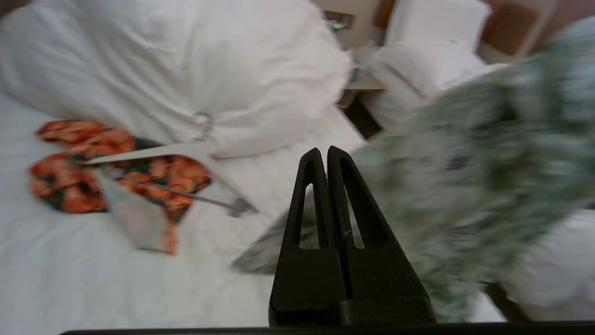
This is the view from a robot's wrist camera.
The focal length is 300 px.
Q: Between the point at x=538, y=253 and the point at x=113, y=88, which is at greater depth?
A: the point at x=538, y=253
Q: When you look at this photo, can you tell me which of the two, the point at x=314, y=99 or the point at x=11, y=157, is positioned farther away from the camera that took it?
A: the point at x=314, y=99
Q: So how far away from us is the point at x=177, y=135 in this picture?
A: 81.4 cm
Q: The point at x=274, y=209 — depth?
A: 82.4 cm
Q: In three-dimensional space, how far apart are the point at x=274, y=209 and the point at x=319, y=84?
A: 46.8 cm
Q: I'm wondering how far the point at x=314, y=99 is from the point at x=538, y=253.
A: 87.1 cm
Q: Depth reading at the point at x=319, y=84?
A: 102.7 cm
